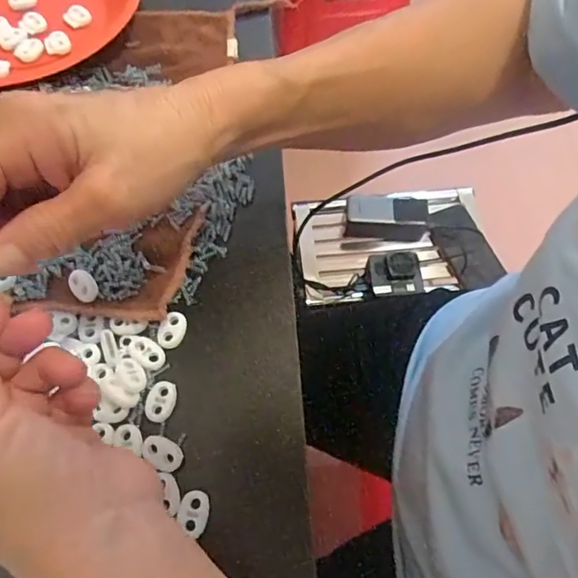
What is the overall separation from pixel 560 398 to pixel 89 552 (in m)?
0.202

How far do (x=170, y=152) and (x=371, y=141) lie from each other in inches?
5.51

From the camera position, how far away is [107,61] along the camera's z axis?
1.229ft

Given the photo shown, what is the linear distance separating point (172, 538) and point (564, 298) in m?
0.198

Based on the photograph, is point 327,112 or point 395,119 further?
point 395,119

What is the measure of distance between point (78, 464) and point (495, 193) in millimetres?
764

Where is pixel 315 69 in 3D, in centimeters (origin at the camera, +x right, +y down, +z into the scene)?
(1.3, -11.1, 25.3)

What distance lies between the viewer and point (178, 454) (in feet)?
0.836

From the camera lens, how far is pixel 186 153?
0.719ft

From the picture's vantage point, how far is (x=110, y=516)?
165 mm

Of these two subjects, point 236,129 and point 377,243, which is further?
point 377,243

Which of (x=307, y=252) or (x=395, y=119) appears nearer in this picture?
(x=395, y=119)

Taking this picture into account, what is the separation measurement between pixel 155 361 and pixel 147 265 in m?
0.062

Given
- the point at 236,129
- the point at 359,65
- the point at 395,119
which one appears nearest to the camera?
the point at 236,129

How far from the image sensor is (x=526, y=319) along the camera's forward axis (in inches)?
10.45

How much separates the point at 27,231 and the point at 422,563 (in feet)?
1.011

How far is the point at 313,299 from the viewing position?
30.60 inches

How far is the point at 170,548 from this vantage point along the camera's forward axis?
0.173m

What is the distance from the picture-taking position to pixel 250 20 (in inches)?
16.44

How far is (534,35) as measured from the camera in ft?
0.906

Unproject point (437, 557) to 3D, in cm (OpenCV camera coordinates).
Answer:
(9.3, 16.9, 31.4)

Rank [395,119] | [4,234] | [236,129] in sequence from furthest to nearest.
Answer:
[395,119] → [236,129] → [4,234]

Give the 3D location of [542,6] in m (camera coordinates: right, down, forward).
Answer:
(0.132, -0.148, 0.271)
